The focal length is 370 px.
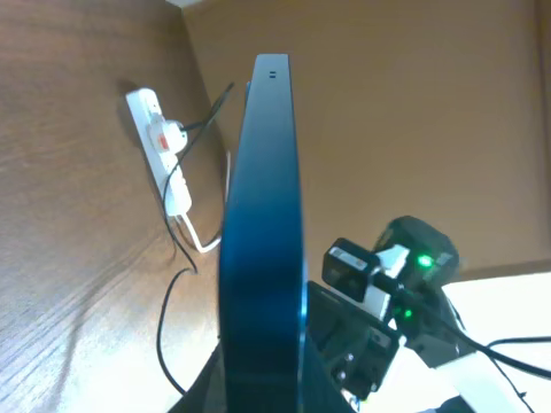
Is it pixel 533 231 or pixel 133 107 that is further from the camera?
pixel 533 231

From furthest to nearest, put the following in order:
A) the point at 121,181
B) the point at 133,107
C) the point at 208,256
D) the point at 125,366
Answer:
the point at 208,256 > the point at 133,107 > the point at 121,181 > the point at 125,366

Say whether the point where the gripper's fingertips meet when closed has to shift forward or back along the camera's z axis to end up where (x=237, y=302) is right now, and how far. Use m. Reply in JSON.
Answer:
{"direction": "back", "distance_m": 0.042}

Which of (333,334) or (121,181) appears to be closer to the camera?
(333,334)

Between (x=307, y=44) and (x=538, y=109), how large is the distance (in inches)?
21.38

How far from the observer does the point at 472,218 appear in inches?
36.02

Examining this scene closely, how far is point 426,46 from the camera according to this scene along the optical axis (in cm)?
83.1

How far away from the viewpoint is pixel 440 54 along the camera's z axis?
83.0 centimetres

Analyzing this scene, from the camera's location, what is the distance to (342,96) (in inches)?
34.93

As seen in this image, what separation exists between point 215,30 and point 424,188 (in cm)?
64.0

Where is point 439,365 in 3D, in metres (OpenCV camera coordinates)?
(0.175, 0.171, 0.396)

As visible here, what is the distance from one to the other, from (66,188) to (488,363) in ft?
1.67

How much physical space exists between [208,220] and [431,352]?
0.51 m

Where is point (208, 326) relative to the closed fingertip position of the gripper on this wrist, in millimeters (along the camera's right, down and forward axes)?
(-122, 185, 584)

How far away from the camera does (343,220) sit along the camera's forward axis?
0.97 metres

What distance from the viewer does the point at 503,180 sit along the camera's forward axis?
2.879 feet

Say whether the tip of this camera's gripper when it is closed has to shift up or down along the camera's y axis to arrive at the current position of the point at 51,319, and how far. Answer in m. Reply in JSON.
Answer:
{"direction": "down", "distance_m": 0.075}

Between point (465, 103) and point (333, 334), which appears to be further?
point (465, 103)

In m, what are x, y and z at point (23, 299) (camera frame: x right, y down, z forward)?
(-0.226, 0.084, 0.331)

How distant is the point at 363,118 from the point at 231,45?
1.203ft

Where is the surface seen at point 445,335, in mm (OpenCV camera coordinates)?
(174, 132, 377)

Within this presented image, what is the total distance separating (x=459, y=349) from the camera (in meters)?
0.38

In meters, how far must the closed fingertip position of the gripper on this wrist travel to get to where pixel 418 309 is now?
0.32

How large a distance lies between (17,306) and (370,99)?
2.595ft

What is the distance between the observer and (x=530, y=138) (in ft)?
2.77

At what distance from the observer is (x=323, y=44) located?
867 millimetres

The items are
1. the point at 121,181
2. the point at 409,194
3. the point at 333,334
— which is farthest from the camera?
the point at 409,194
